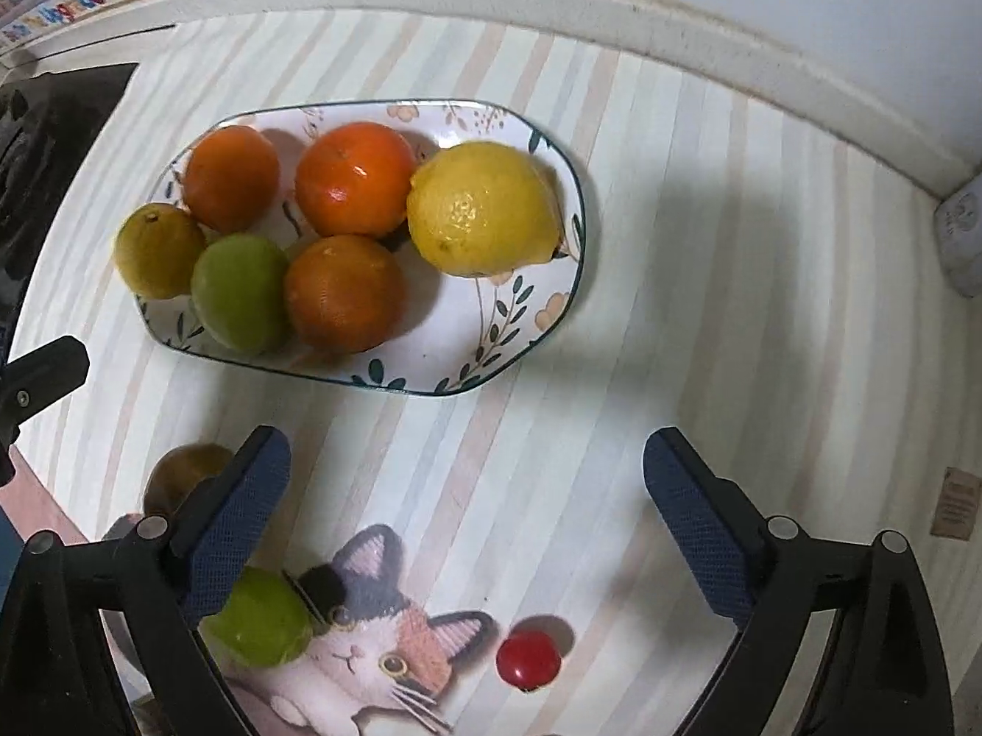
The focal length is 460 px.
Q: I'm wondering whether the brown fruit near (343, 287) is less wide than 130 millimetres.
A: yes
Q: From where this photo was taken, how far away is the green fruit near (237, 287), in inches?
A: 7.6 inches
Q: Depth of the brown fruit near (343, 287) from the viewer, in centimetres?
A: 18.7 centimetres
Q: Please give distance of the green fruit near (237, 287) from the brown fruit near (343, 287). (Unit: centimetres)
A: 5.6 centimetres
